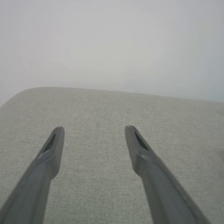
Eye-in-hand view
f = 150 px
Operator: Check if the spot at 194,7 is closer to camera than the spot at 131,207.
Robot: No.
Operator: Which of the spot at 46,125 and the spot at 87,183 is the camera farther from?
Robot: spot at 46,125
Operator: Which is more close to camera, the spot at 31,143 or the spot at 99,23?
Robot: spot at 31,143
